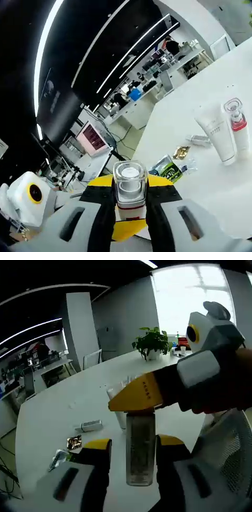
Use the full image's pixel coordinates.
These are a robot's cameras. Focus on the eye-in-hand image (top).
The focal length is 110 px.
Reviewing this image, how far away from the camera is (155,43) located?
458.4 centimetres

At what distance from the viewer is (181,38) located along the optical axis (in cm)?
375.4

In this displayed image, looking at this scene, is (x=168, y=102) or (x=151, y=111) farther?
(x=151, y=111)

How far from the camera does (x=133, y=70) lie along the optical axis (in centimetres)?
553.9

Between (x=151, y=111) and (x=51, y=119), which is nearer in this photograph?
(x=51, y=119)

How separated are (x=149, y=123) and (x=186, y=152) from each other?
570 millimetres

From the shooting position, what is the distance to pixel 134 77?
5615 mm

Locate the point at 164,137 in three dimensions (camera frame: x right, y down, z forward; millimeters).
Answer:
(212, 62, 585)

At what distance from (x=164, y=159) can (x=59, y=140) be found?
788mm

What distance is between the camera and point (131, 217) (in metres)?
0.094

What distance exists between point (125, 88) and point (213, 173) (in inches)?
228.26

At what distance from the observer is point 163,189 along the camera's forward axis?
76 millimetres

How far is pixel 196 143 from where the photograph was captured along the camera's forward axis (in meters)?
0.345

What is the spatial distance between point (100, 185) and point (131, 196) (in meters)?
0.029

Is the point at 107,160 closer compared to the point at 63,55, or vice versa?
the point at 107,160

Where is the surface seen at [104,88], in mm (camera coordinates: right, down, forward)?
(-1130, -1926, 5422)

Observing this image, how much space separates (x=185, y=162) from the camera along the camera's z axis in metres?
0.340

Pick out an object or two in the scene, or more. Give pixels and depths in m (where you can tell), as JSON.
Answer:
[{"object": "gold sachet", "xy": [180, 152], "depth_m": 0.401}, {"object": "small silver tube", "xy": [198, 139], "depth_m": 0.330}, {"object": "red-banded pump bottle", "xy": [237, 124]}, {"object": "green packet", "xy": [166, 167], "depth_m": 0.398}, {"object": "red band", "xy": [131, 219]}, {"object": "white tube", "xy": [215, 133], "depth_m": 0.167}]
